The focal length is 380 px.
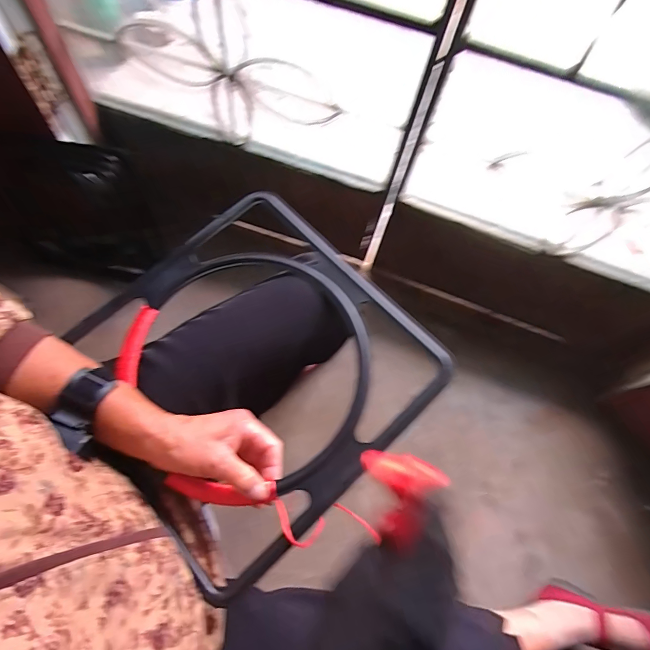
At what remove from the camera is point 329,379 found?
91.2cm

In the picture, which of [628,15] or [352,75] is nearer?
[628,15]

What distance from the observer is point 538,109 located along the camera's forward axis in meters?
0.597

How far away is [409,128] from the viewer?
70.4 centimetres

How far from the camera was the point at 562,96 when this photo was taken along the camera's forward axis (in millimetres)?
569

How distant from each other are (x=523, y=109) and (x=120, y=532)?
2.499 feet

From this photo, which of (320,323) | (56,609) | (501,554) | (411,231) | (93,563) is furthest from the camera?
(411,231)

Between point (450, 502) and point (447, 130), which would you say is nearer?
point (447, 130)

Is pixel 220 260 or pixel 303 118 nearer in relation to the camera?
pixel 220 260

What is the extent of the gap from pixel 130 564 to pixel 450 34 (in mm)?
749

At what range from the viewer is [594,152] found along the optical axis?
0.622 meters

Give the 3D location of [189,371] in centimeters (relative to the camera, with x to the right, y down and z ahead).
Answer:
(-14.7, 5.1, 41.0)

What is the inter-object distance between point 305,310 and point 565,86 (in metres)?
0.518

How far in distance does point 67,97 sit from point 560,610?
139.8 cm

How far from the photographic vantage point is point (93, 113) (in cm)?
85.6

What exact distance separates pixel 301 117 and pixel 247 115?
5.31 inches

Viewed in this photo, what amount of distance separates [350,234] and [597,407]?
2.557ft

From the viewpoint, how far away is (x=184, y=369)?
41.0 cm

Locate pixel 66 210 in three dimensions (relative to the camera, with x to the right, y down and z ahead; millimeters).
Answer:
(-601, -267, 877)

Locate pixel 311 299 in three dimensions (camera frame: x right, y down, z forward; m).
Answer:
(-0.016, -0.029, 0.441)

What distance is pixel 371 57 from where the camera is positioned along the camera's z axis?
616 millimetres

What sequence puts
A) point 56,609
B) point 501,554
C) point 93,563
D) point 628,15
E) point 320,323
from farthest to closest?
point 501,554, point 628,15, point 320,323, point 93,563, point 56,609

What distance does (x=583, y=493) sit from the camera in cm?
90.8
